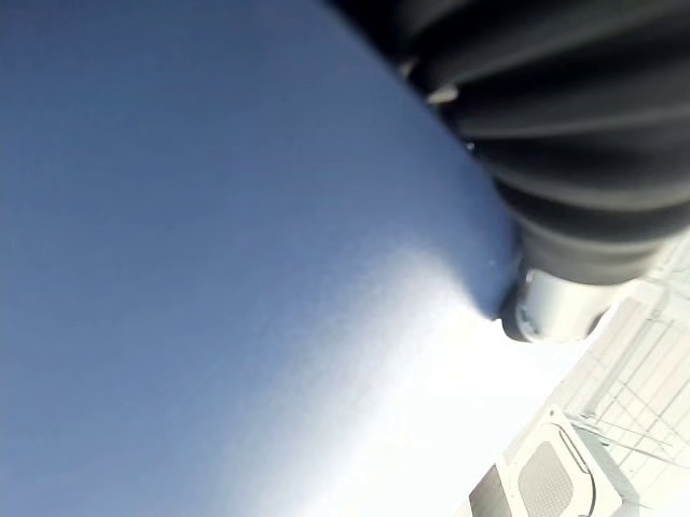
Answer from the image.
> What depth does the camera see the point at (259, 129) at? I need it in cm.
around 5.6 centimetres
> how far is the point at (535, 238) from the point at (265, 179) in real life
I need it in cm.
around 6.4 centimetres
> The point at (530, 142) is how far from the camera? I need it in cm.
around 6.3 centimetres
